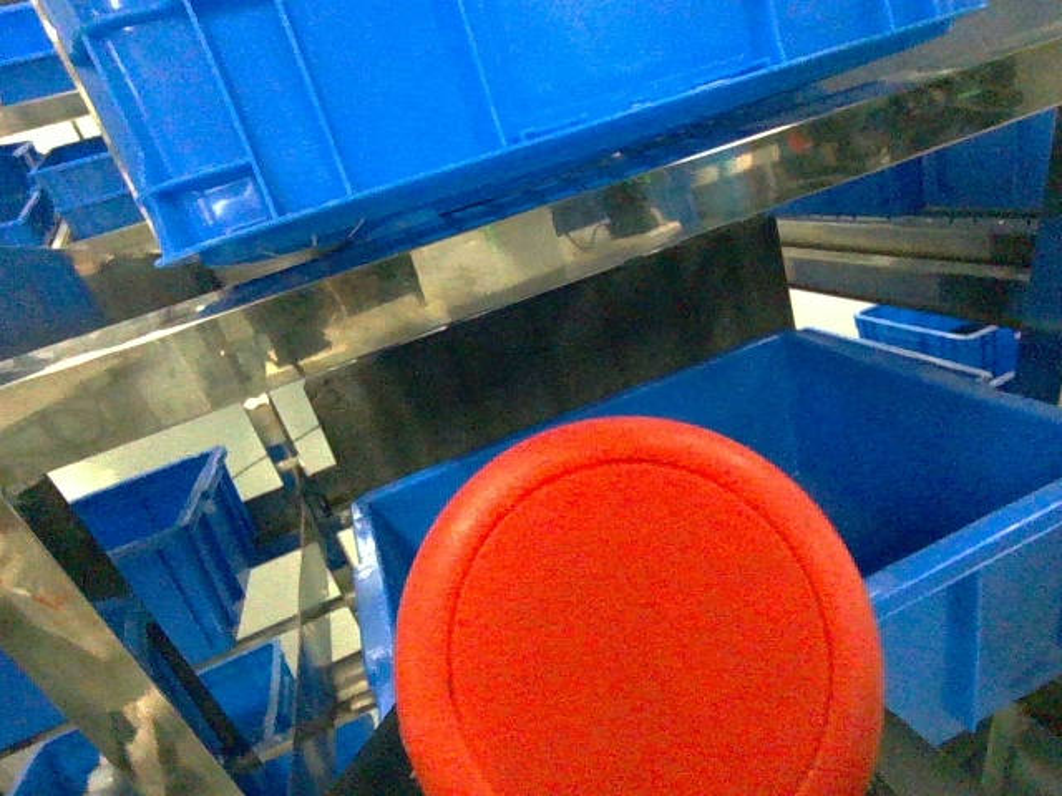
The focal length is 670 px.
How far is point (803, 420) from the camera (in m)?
0.700
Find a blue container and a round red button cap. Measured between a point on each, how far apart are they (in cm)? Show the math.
Blue container: pixel (274, 128), depth ≈ 24.6 cm
Round red button cap: pixel (636, 614), depth ≈ 6.7 cm
Gap in the image plane ≈ 16.6 cm
Depth gap = 24.6 - 6.7 = 17.9 cm
Total distance = √(gap in the image plane² + depth gap²) = √(16.6² + 17.9²) = 24.4 cm
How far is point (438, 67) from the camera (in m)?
0.259
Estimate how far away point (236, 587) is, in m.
0.866
